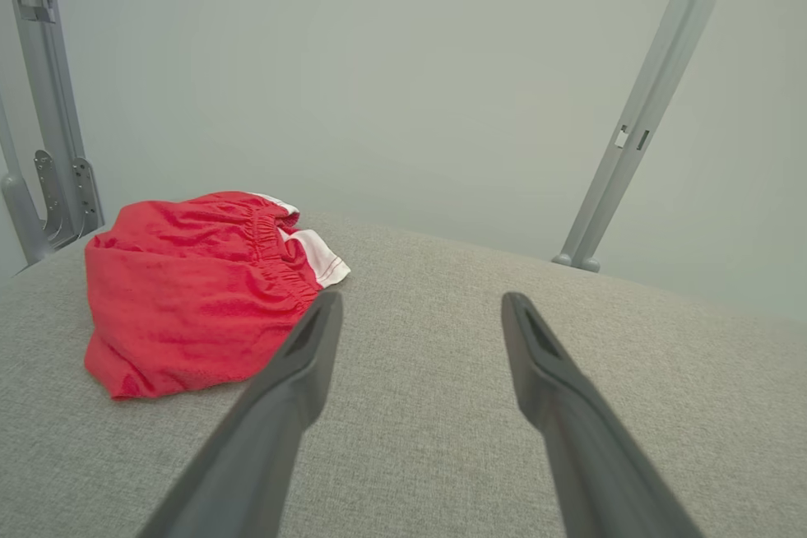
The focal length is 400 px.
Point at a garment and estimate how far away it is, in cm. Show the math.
Pixel: (209, 274)
Opposite edges: (91, 306), (345, 275)
Size in the image = sqrt((345 - 91)^2 + (306 - 275)^2) = 256 px
Physical size: about 16.6 cm
Distance = focal length * physical size / size in the image = 400 * 16.6 / 256 = 25.9 cm
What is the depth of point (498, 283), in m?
0.384
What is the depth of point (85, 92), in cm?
66.3
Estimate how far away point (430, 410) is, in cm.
24.2
